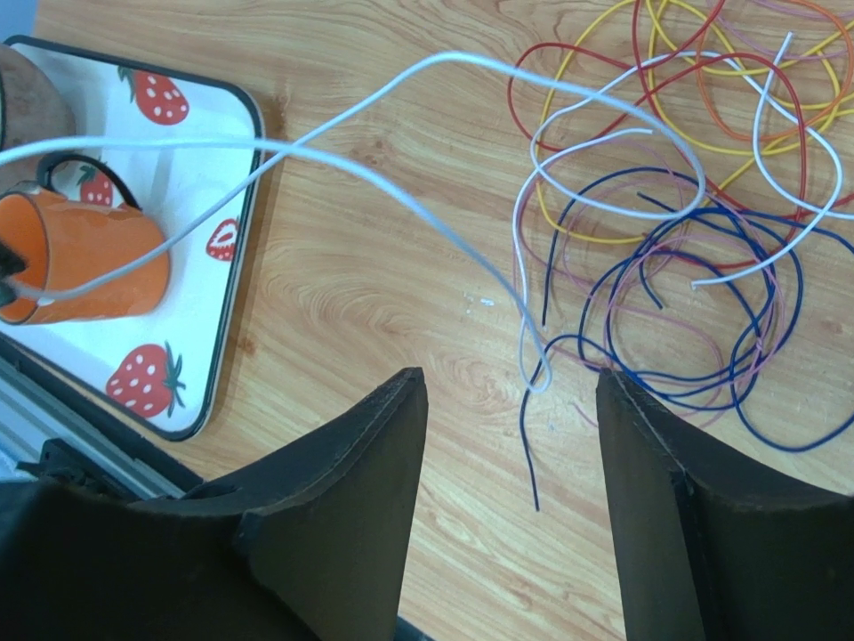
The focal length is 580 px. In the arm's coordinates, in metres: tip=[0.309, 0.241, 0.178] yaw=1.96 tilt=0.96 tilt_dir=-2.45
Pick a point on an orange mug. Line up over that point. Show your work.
Orange mug: pixel (77, 239)
Spot straight below the gripper: (639, 355)
Error right in the image ≈ -0.358 m
Error up in the image ≈ 0.078 m
Image right, in the arm's axes = (cos(yaw), sin(yaw)) = (cos(1.96), sin(1.96)) = (-0.379, 0.925)
Image up, in the arm's axes = (-sin(yaw), cos(yaw)) = (-0.925, -0.379)
Move = error right × image right + error up × image up = -0.358 × (-0.379, 0.925) + 0.078 × (-0.925, -0.379) = (0.064, -0.361) m
Target = tip + move = (0.309, 0.241) + (0.064, -0.361) = (0.373, -0.120) m
Length of the move = √(0.064² + (-0.361)²) = 0.367 m
Already lined up (within 0.02 m)? 0.367 ≥ 0.02, so no
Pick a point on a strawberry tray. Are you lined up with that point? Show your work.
Strawberry tray: pixel (140, 361)
Spot straight below the gripper: (639, 355)
Error right in the image ≈ -0.402 m
Error up in the image ≈ -0.009 m
Image right, in the arm's axes = (cos(yaw), sin(yaw)) = (cos(1.96), sin(1.96)) = (-0.379, 0.925)
Image up, in the arm's axes = (-sin(yaw), cos(yaw)) = (-0.925, -0.379)
Move = error right × image right + error up × image up = -0.402 × (-0.379, 0.925) + (-0.009) × (-0.925, -0.379) = (0.161, -0.368) m
Target = tip + move = (0.309, 0.241) + (0.161, -0.368) = (0.470, -0.127) m
Length of the move = √(0.161² + (-0.368)²) = 0.402 m
Lined up (within 0.02 m)? 0.402 ≥ 0.02, so no
